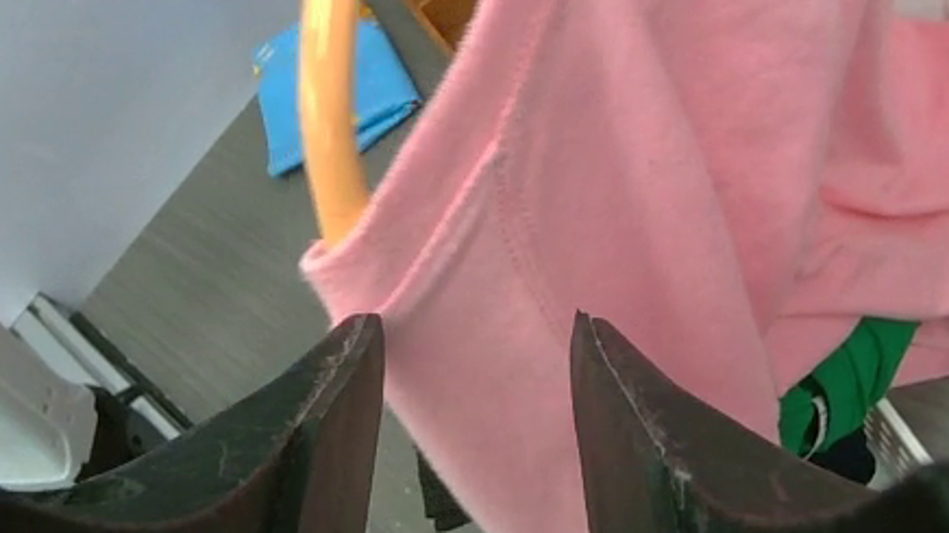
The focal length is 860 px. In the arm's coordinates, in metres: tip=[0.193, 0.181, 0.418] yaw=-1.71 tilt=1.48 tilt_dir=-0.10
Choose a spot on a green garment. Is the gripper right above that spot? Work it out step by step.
Green garment: at (849, 383)
Going straight down, the gripper lands at: (537, 401)
Error right in the image ≈ 0.068 m
Error up in the image ≈ 0.092 m
Image right, in the arm's axes = (cos(yaw), sin(yaw)) = (cos(-1.71), sin(-1.71)) = (-0.139, -0.990)
Image up, in the arm's axes = (-sin(yaw), cos(yaw)) = (0.990, -0.139)
Move = error right × image right + error up × image up = 0.068 × (-0.139, -0.990) + 0.092 × (0.990, -0.139) = (0.082, -0.080) m
Goal = tip + move = (0.193, 0.181) + (0.082, -0.080) = (0.275, 0.101) m
Length of the move = √(0.082² + (-0.080)²) = 0.115 m
Lined up (within 0.02 m)? 0.115 ≥ 0.02, so no
